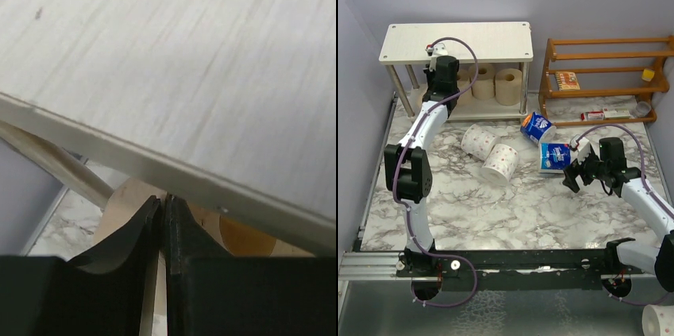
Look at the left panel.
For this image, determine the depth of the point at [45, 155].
Approximately 22.8 centimetres
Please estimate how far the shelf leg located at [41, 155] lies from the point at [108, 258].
Approximately 17.1 centimetres
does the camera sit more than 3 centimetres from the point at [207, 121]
Yep
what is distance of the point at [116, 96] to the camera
Approximately 8.0 centimetres
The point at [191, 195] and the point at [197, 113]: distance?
Approximately 2.2 centimetres
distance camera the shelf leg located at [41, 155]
Approximately 22.6 centimetres
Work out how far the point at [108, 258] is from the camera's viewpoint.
Approximately 7.6 centimetres
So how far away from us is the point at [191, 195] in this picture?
Approximately 8.3 centimetres
